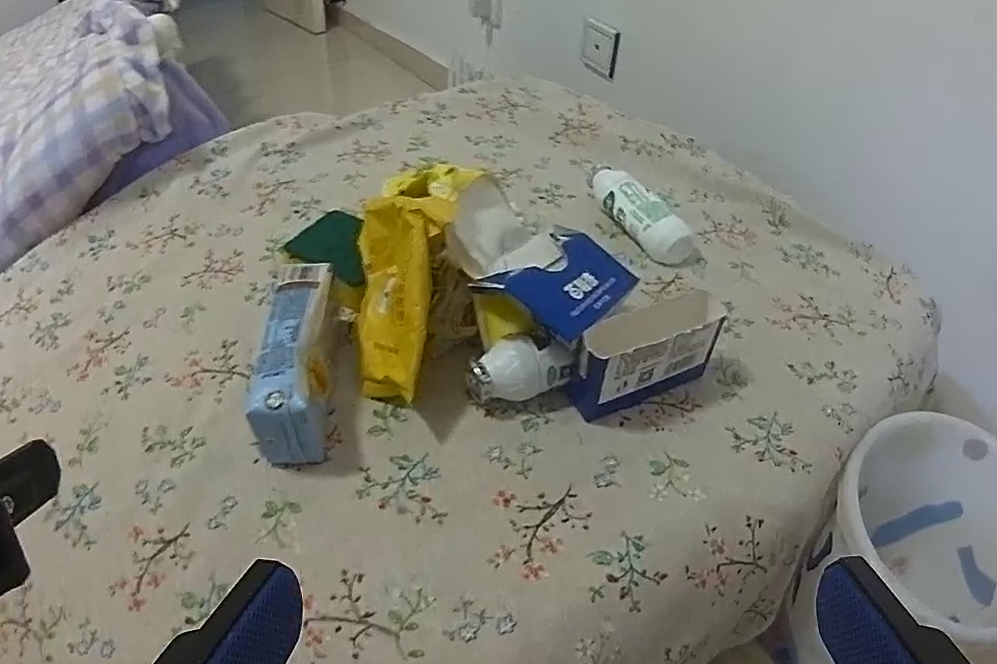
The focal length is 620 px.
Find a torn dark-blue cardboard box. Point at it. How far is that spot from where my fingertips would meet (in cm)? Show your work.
Where the fingertips would meet: at (567, 557), depth ≈ 12.9 cm
Torn dark-blue cardboard box: at (620, 336), depth ≈ 32.7 cm
Ahead = object depth - fingertip depth = 32.7 - 12.9 = 19.8 cm
Right of the fingertips ≈ 3.0 cm
Down from the fingertips ≈ -6.4 cm
Straight-line distance = √(ahead² + right² + down²) = √(19.8² + 3.0² + (-6.4)²) = 21.0 cm
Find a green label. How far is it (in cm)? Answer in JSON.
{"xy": [645, 216], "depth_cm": 46.6}
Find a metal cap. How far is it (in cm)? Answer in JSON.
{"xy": [481, 380], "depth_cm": 33.6}
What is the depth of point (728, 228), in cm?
51.1
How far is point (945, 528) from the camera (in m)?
0.446
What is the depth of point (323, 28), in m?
1.877
